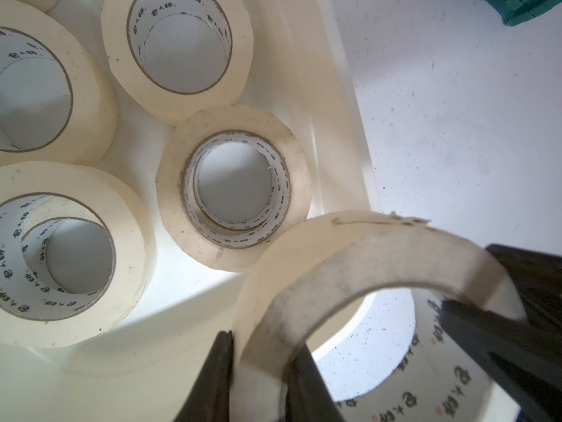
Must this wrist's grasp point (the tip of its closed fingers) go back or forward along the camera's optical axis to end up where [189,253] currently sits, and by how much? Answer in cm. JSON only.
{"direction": "forward", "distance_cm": 6.9}

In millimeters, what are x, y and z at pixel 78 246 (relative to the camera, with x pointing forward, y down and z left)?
(200, 31, 188)

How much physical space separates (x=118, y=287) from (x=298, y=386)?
0.144m

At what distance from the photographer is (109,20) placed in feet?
0.536

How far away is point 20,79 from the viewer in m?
0.174

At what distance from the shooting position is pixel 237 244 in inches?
7.08

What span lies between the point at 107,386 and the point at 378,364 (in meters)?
0.309

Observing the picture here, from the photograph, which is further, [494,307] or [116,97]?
[116,97]

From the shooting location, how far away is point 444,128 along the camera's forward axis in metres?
0.301

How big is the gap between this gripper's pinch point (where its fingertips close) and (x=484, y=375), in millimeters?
87

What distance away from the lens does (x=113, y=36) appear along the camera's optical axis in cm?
16.5

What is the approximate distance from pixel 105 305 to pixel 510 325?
204 mm

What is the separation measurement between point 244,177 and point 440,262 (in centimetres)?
18.8

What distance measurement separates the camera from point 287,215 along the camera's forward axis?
0.182 m

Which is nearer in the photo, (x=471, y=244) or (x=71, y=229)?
(x=471, y=244)

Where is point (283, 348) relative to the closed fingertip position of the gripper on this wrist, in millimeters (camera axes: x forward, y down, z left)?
(-24, -11, -9)

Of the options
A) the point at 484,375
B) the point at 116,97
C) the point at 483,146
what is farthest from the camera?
the point at 483,146

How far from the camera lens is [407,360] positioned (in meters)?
0.126

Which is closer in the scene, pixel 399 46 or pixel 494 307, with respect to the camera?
pixel 494 307

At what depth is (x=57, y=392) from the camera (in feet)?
0.608

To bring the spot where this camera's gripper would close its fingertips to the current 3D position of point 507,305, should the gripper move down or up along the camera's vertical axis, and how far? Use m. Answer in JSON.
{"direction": "up", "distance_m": 0.021}

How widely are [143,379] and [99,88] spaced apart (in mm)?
249

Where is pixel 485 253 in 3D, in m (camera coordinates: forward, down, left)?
(0.081, 0.013, -0.064)

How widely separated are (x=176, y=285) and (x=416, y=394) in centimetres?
20.5

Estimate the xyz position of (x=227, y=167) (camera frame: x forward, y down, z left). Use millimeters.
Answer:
(231, -41, 55)

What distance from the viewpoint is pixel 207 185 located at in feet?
0.747

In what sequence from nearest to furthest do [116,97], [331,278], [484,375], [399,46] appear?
[331,278], [484,375], [116,97], [399,46]
